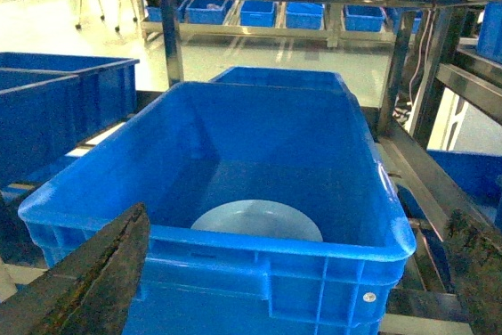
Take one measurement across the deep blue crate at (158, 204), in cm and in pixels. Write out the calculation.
Real span ≈ 31.7 cm
Edge pixels: (20, 204), (400, 204)
Span in the image = 400 - 20 = 380 px
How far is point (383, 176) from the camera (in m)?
0.360
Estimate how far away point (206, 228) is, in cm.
52.2
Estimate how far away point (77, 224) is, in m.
0.275
